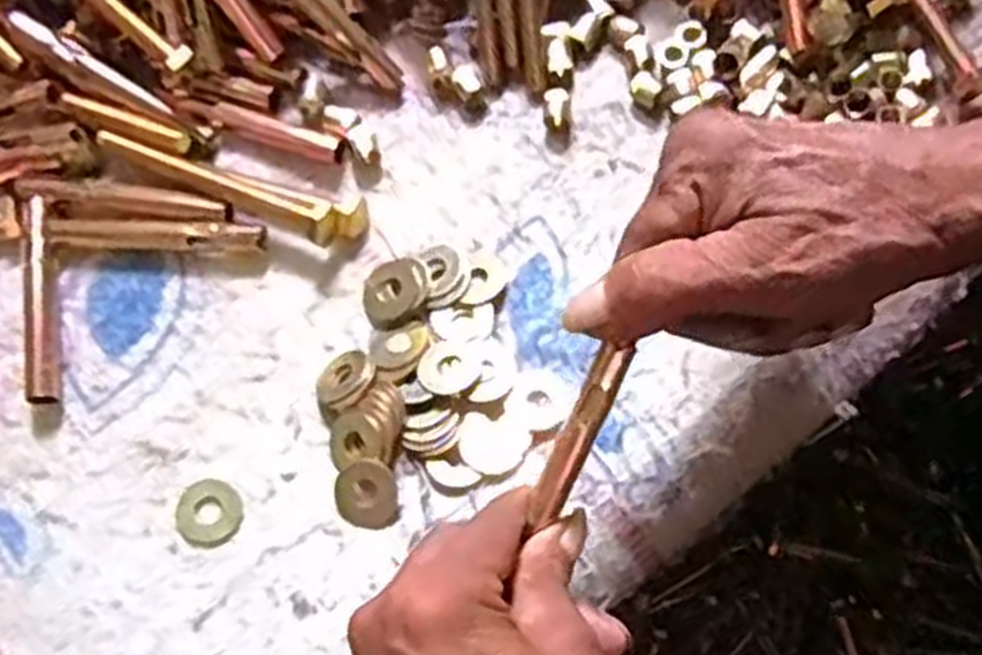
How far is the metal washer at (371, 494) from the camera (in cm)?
38.8
